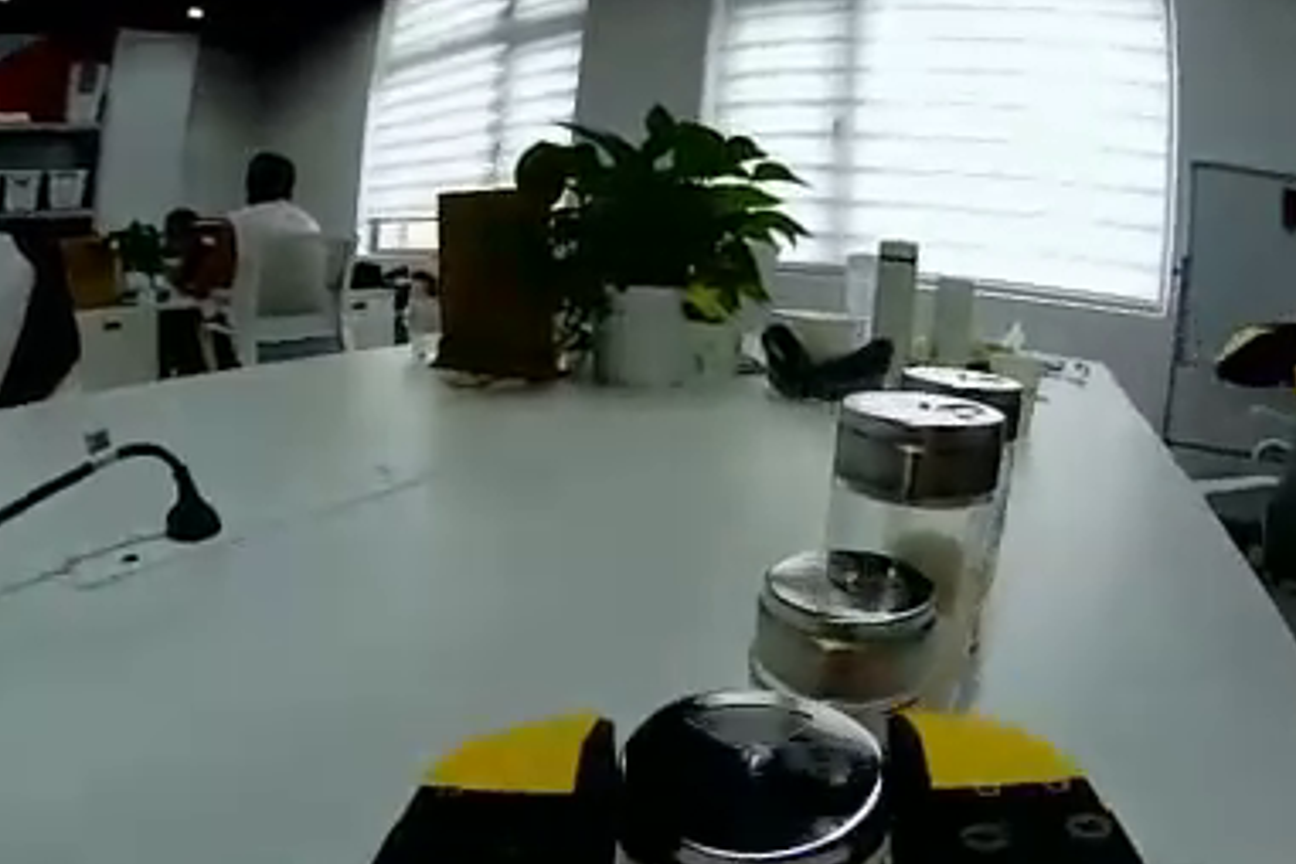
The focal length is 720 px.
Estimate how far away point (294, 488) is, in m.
0.419
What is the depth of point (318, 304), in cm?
221.4
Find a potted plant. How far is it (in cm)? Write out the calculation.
Position in the image: (661, 219)
Edges: (552, 276), (780, 207)
Apparent span = sqrt((780 - 552)^2 + (276 - 207)^2) = 238 px
Physical span: about 30.5 cm
Depth = focal length * physical span / apparent span = 720 * 30.5 / 238 = 92.3 cm
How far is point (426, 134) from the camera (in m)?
3.358
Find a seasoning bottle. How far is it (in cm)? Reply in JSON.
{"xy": [845, 617], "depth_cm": 15.2}
